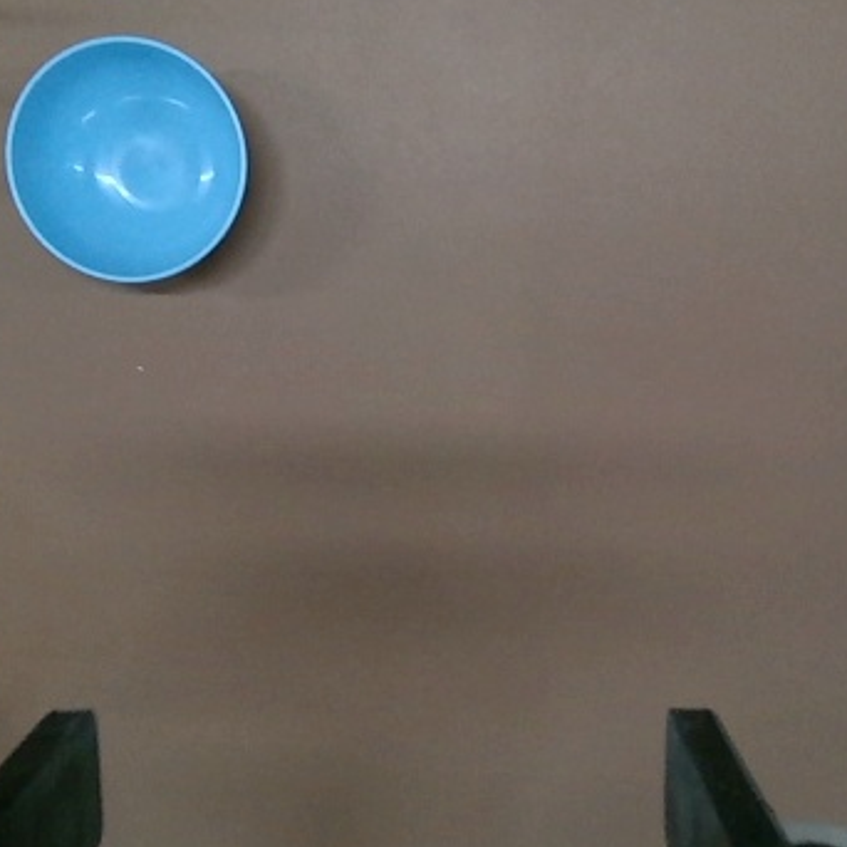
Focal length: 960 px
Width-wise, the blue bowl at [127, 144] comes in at 13.1cm.
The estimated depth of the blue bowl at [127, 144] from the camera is 56.7cm.
